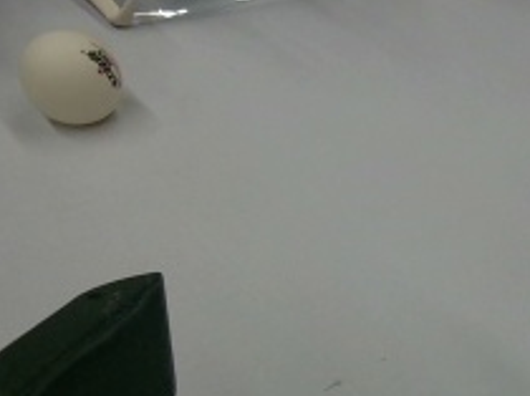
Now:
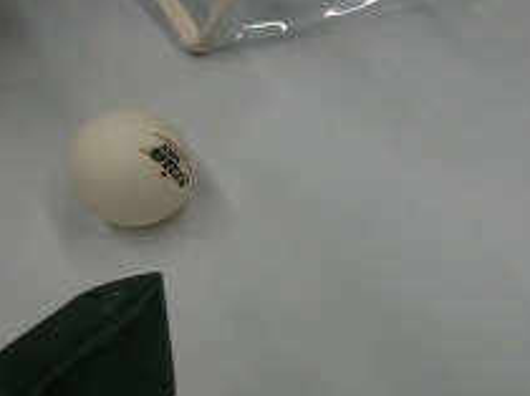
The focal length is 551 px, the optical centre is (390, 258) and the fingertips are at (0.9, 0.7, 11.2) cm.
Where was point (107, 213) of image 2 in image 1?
[52, 109]
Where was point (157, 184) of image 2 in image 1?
[95, 81]
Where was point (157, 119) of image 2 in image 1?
[92, 38]
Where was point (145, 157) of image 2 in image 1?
[84, 57]
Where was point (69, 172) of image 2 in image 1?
[21, 76]
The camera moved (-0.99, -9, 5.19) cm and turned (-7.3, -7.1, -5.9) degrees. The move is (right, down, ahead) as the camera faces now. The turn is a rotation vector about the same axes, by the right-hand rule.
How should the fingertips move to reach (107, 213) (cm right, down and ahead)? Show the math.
In image 1: (52, 109)
Lens distortion: small
Corrected for the turn = (52, 109) rotated by (7.3, 7.1, 5.9) degrees = (147, 12)
Disparity in y = 12 − 213 = -201 px
Pixels from centre = 12 − 258 = -246 px
Depth = (focal length × move down − pixels from centre × move ahead) / disparity = (551 × (-9) − (-246) × 5.19) / (-201) = (-4959 − (-1276.74)) / (-201) = -3682.26 / (-201) = 18.3 cm
Right of the camera = (x − centre x) × depth / focal length = (107 − 390) × 18.3 / 551 = -9.4 cm
Down from the camera = (y − centre y) × depth / focal length = (213 − 258) × 18.3 / 551 = -1.5 cm
From the fingertips = (right, down, depth) − fingertips = (-9.4, -1.5, 18.3) − (0.9, 0.7, 11.2) = (-10.3, -2.2, 7.1) cm
Between the fingers? no
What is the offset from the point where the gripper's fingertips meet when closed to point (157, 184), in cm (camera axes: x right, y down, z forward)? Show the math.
In image 1: (95, 81)
Lens distortion: small
Corrected for the turn = (95, 81) rotated by (7.3, 7.1, 5.9) degrees = (188, -14)
Disparity in y = -14 − 184 = -198 px
Pixels from centre = -14 − 258 = -272 px
Depth = (focal length × move down − pixels from centre × move ahead) / disparity = (551 × (-9) − (-272) × 5.19) / (-198) = (-4959 − (-1411.68)) / (-198) = -3547.32 / (-198) = 17.9 cm
Right of the camera = (x − centre x) × depth / focal length = (157 − 390) × 17.9 / 551 = -7.6 cm
Down from the camera = (y − centre y) × depth / focal length = (184 − 258) × 17.9 / 551 = -2.4 cm
From the fingertips = (right, down, depth) − fingertips = (-7.6, -2.4, 17.9) − (0.9, 0.7, 11.2) = (-8.5, -3.1, 6.7) cm
Between the fingers? no
